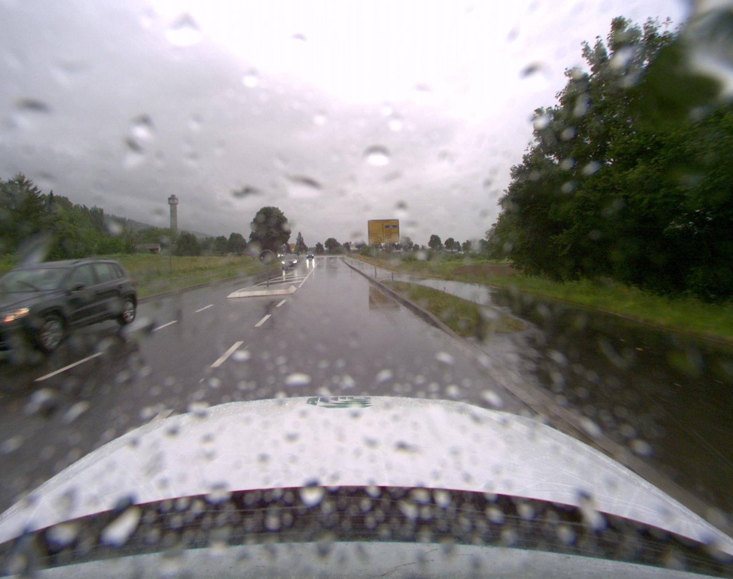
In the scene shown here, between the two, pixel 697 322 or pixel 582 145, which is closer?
pixel 697 322

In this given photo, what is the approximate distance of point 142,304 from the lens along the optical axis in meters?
9.85

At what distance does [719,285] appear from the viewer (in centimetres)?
1513

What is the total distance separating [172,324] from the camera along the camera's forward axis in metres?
9.29

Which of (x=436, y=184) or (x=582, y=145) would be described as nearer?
(x=582, y=145)

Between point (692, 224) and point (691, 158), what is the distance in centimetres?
817

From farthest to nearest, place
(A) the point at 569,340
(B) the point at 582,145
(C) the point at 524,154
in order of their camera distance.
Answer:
(C) the point at 524,154, (B) the point at 582,145, (A) the point at 569,340

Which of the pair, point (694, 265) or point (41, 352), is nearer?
point (41, 352)

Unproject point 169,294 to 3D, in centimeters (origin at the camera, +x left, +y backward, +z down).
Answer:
(899, -1725, 23)

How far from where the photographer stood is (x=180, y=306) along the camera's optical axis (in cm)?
1261

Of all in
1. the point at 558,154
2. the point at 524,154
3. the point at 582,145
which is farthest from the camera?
the point at 524,154

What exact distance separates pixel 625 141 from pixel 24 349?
62.1 feet

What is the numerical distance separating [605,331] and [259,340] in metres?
6.18

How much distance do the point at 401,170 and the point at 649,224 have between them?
1168 inches

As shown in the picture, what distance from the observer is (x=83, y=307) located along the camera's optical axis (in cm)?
741

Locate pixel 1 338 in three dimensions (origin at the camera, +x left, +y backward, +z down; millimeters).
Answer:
(6293, -6344, 844)

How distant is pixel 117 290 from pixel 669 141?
17.2m

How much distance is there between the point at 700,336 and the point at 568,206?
11.6 meters

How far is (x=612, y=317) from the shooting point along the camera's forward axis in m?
9.54

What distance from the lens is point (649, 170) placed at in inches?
542

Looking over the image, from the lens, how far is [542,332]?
7322 millimetres

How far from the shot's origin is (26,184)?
68.5 metres

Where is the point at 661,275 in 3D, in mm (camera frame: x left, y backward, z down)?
(-12985, -18767, -714)
